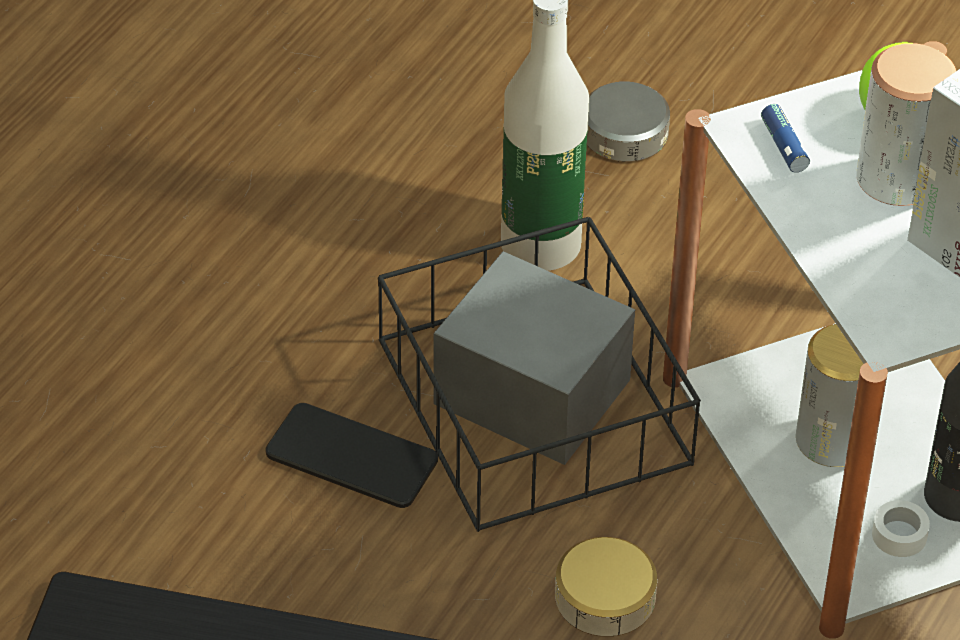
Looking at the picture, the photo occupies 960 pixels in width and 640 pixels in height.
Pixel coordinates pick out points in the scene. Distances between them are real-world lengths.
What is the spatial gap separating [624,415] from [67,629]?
53.5 cm

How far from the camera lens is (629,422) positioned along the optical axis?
251.5cm

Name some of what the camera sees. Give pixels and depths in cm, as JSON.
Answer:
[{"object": "can", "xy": [627, 121], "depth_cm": 284.5}]

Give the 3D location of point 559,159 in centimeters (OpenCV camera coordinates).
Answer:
(7.1, -14.4, 265.3)

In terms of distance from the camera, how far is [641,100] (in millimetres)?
2865

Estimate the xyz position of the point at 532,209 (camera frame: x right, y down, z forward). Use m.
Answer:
(0.048, -0.101, 2.698)

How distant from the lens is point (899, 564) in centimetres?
251.5

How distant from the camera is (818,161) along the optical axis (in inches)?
94.35

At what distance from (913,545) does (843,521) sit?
0.574 ft

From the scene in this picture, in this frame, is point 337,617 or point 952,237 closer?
point 952,237

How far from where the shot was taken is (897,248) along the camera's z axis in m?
2.330

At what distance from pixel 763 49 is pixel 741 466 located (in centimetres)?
55.7

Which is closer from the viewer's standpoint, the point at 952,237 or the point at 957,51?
the point at 952,237

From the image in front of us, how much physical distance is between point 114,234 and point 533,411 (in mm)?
474

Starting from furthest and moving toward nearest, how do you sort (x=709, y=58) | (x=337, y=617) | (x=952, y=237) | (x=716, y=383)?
(x=709, y=58)
(x=716, y=383)
(x=337, y=617)
(x=952, y=237)

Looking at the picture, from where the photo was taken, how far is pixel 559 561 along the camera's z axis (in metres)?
2.481

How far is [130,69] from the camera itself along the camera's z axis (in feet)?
9.640

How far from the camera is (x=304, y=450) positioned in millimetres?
2591
